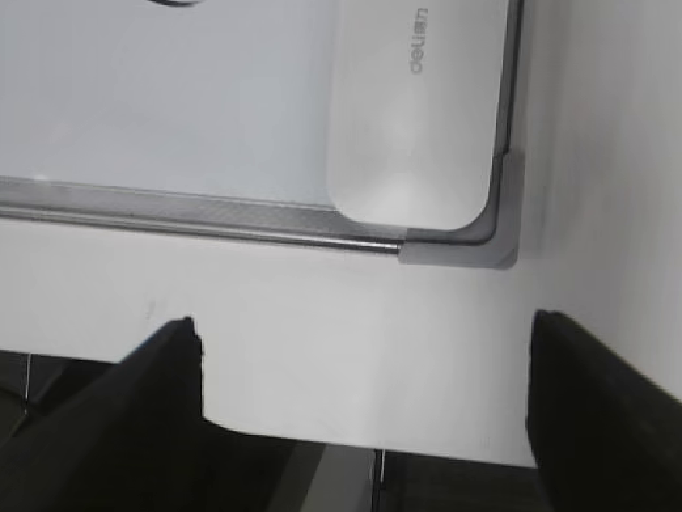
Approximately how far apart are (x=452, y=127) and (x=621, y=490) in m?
0.164

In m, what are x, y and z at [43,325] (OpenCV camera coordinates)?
(-0.135, 0.031, 0.302)

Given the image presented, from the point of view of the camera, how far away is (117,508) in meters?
0.086

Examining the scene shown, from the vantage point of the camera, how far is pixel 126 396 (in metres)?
0.091

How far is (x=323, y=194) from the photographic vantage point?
270mm

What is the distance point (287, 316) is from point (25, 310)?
0.399ft

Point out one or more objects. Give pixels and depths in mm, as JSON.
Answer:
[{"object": "eraser", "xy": [416, 79], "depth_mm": 231}]

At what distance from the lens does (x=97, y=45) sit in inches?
11.02

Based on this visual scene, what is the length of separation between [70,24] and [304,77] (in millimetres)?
106

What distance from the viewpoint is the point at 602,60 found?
0.253 metres

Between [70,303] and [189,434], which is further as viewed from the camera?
[70,303]

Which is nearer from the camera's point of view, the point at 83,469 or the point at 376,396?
the point at 83,469

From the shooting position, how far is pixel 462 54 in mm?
227

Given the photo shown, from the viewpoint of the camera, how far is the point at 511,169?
0.250m

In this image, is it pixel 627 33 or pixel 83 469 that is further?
pixel 627 33

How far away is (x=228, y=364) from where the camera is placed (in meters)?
0.290

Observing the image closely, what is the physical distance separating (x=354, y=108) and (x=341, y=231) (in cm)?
5.4

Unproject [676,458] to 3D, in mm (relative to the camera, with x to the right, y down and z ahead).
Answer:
(39, 23, 74)
